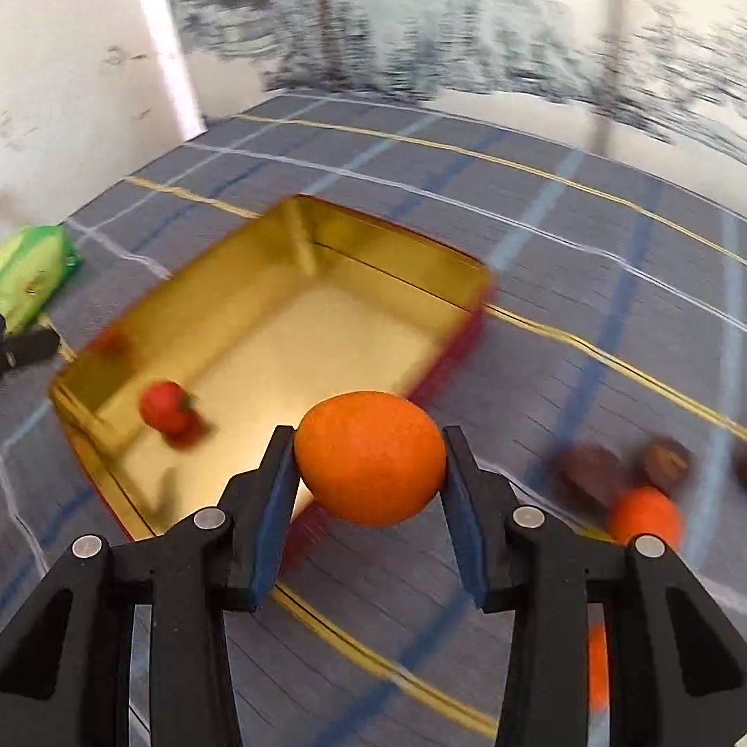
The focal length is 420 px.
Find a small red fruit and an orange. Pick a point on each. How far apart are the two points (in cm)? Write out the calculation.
Small red fruit: pixel (169, 413), depth ≈ 21.9 cm
Orange: pixel (371, 453), depth ≈ 9.7 cm
Gap in the image plane ≈ 11.6 cm
Depth gap = 21.9 − 9.7 = 12.2 cm
Straight-line distance = √(gap in the image plane² + depth gap²) = √(11.6² + 12.2²) = 16.8 cm
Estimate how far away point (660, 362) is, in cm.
23.3
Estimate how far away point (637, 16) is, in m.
0.35
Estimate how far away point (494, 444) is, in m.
0.21
